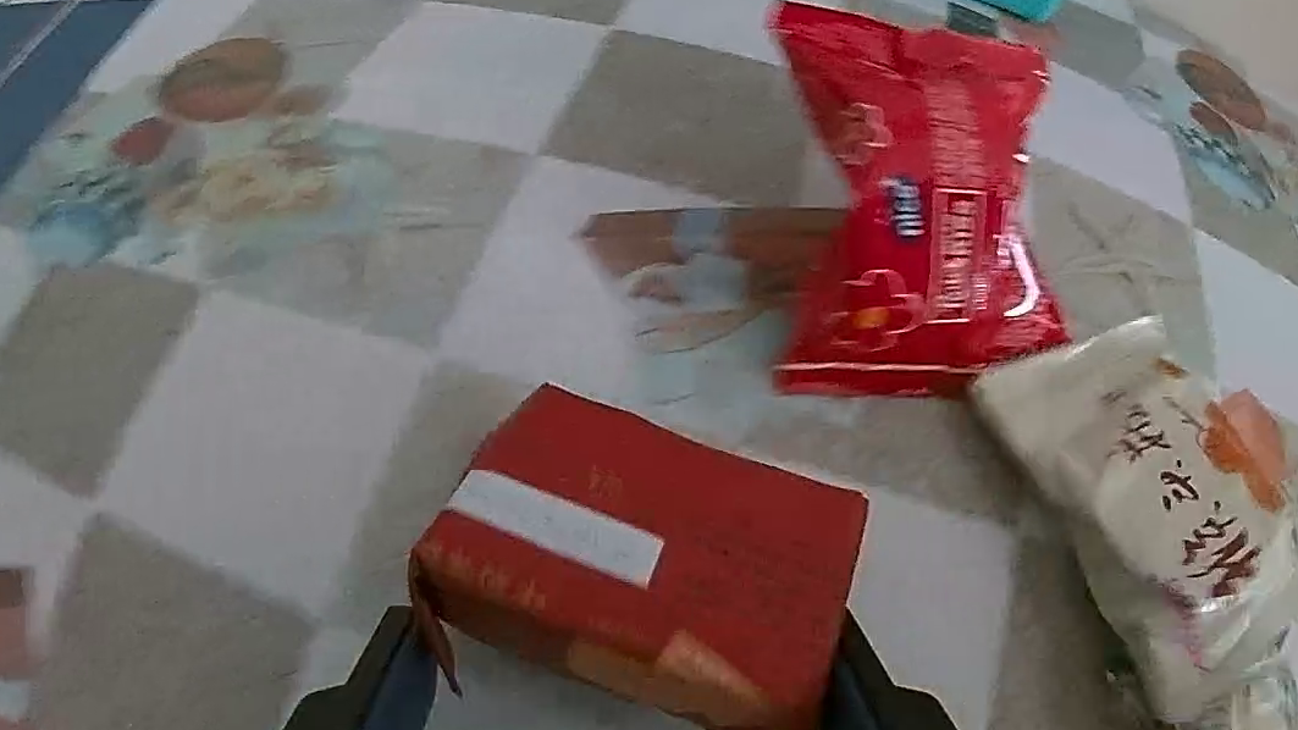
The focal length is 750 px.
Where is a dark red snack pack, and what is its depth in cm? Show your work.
Position in the image: (651, 568)
Endpoints: (440, 514), (836, 654)
Size in the image = sqrt((836 - 440)^2 + (654 - 514)^2) = 420 px
Actual size ≈ 6.1 cm
Distance = focal length * actual size / size in the image = 750 * 6.1 / 420 = 10.9 cm
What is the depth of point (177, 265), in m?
0.170
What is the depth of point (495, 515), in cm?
10.8
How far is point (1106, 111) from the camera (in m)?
0.205
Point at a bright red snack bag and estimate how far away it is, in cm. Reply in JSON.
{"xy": [922, 227], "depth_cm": 13.1}
